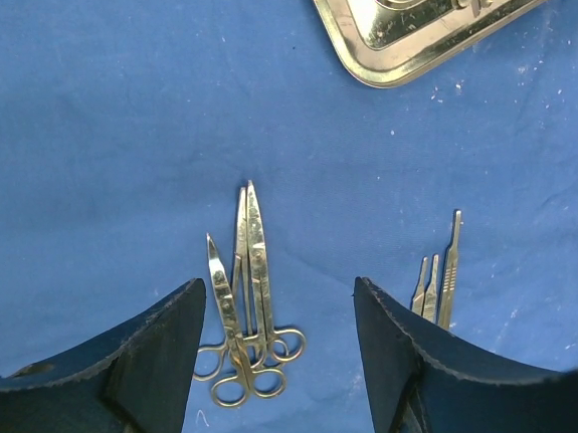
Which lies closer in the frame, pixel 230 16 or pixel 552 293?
pixel 230 16

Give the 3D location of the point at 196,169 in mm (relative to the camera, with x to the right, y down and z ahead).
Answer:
(-52, -27, 224)

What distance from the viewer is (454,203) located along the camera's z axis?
269 millimetres

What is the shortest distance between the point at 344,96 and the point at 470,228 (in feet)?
0.441

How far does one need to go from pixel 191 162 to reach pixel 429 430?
187 mm

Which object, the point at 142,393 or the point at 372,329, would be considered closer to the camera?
the point at 142,393

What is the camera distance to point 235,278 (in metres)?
0.248

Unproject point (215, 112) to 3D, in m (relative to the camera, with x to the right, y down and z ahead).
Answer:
(-0.040, -0.058, 0.218)

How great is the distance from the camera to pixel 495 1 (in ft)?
0.774

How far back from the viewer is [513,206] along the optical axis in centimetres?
28.0

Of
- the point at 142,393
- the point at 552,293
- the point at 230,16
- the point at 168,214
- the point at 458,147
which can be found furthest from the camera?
the point at 552,293

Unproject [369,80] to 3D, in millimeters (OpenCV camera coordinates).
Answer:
(47, -80, 229)

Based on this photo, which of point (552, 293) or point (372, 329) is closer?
point (372, 329)

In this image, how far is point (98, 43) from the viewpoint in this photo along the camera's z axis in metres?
0.196

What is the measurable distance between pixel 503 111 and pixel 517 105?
12 mm

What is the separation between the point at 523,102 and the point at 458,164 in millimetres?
62

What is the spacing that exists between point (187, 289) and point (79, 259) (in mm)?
130

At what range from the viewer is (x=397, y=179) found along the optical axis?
0.255 m

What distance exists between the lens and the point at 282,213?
0.243 meters

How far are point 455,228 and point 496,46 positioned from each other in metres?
0.122

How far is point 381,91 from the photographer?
9.35 inches

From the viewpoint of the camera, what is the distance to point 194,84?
0.212 m

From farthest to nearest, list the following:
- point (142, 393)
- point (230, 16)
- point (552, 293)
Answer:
1. point (552, 293)
2. point (230, 16)
3. point (142, 393)
